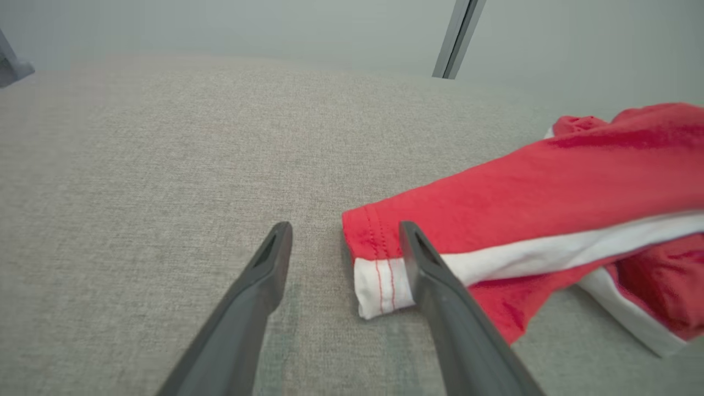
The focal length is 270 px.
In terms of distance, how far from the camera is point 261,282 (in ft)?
0.25

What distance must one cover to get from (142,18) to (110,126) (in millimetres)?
482

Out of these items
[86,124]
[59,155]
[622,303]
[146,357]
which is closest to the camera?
[146,357]

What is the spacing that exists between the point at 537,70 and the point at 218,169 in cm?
76.5

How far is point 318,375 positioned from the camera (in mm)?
108

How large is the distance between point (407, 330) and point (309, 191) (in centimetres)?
9.4

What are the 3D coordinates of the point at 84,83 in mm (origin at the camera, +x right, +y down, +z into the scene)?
(-252, -103, 245)

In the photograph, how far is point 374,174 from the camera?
0.617 ft

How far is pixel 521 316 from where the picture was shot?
0.12 metres

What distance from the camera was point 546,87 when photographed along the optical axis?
66.7cm

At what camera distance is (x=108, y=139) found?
185mm

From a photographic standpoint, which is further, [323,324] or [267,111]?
[267,111]

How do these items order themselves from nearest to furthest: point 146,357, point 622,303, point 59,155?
point 146,357, point 622,303, point 59,155

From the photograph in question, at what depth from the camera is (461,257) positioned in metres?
0.12

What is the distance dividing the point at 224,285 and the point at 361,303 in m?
0.06

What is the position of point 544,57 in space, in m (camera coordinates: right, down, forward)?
(0.455, -0.316, 0.620)

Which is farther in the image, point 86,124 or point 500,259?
point 86,124

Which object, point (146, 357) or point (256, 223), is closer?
point (146, 357)

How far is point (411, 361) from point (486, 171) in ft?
0.33

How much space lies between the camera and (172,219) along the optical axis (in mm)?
145

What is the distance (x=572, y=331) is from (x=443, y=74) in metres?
0.63

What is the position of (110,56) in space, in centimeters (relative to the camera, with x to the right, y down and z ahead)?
(-27.9, -15.8, 30.2)

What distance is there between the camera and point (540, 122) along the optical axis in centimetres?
28.5
